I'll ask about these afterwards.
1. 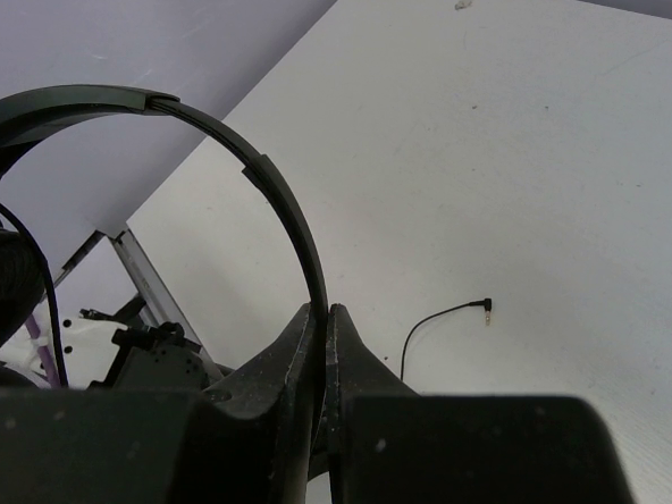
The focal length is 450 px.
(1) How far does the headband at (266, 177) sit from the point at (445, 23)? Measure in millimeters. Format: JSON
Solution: {"estimate_mm": 702}
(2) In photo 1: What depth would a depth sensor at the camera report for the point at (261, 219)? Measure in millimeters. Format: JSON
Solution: {"estimate_mm": 684}
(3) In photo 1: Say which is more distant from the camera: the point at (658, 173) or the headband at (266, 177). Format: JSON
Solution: {"estimate": "point at (658, 173)"}
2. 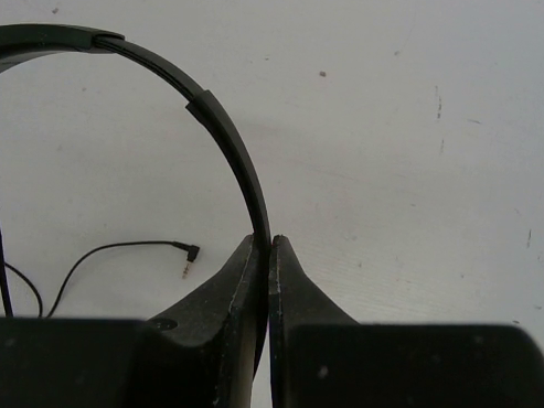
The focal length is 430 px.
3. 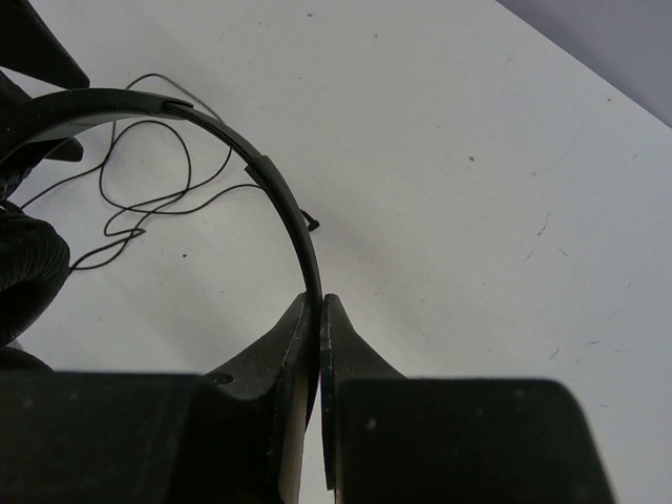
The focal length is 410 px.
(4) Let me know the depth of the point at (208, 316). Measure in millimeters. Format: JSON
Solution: {"estimate_mm": 407}
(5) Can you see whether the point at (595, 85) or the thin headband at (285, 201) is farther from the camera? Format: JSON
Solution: {"estimate": "point at (595, 85)"}
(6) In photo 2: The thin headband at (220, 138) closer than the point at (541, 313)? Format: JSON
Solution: {"estimate": true}
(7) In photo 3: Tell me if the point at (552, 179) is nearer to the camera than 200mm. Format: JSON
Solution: {"estimate": false}
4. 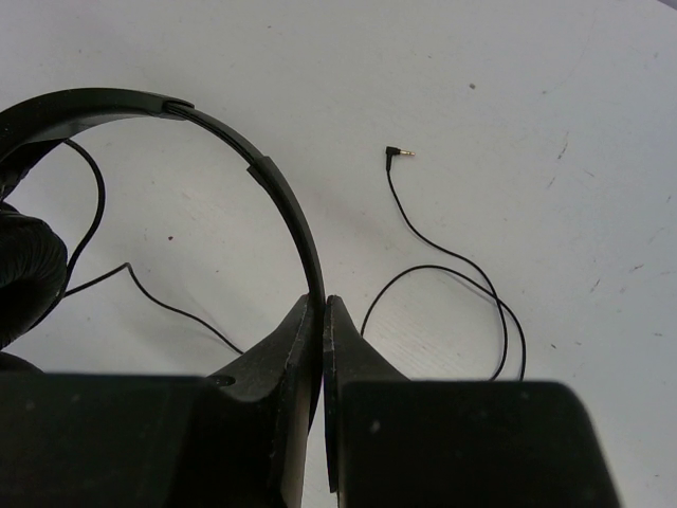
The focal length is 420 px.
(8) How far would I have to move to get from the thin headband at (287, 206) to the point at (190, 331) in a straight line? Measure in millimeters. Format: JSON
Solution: {"estimate_mm": 276}
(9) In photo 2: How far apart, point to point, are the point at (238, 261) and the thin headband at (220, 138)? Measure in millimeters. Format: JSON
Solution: {"estimate_mm": 35}
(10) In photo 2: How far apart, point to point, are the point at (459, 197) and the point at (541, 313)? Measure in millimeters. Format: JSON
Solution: {"estimate_mm": 109}
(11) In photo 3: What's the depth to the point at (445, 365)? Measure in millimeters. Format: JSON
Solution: {"estimate_mm": 401}
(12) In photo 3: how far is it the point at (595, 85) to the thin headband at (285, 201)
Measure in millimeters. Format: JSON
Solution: {"estimate_mm": 560}
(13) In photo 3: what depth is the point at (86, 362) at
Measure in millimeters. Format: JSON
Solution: {"estimate_mm": 389}
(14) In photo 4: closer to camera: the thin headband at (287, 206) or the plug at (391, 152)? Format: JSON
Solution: {"estimate": "thin headband"}
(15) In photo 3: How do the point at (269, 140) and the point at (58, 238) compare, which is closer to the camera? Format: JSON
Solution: {"estimate": "point at (58, 238)"}
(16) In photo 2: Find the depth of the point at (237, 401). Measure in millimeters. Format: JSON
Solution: {"estimate_mm": 70}
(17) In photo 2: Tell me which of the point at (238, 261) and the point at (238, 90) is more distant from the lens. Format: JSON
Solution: {"estimate": "point at (238, 90)"}
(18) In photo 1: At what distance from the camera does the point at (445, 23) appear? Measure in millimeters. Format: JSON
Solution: {"estimate_mm": 703}
